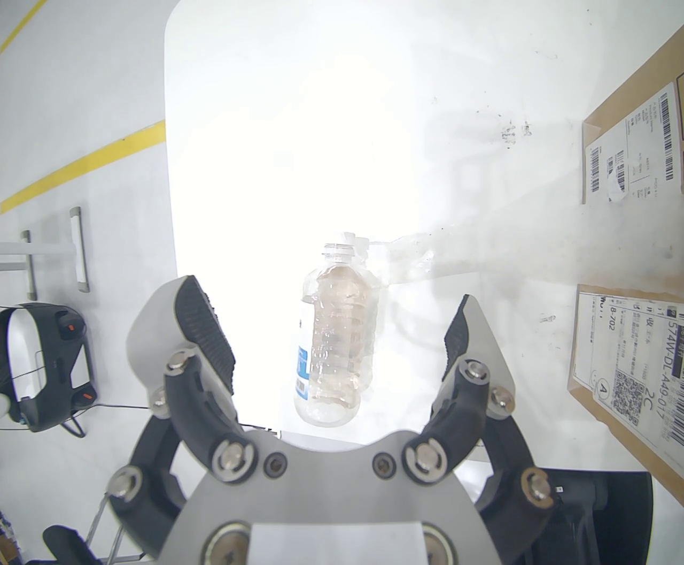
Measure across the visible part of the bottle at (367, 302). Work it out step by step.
Actual size ≈ 15.2 cm
Endpoints: (365, 238), (371, 381)
Size in the image = √((371 - 365)² + (381 - 238)²) = 143 px
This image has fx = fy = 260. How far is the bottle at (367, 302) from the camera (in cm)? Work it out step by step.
Distance = focal length · actual size / size in the image = 260 · 15.2 / 143 = 27.6 cm
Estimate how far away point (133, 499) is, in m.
0.06
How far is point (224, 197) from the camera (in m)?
0.31
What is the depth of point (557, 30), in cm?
19.5
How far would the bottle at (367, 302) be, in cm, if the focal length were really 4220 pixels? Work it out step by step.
Distance = focal length · actual size / size in the image = 4220 · 15.2 / 143 = 448.6 cm
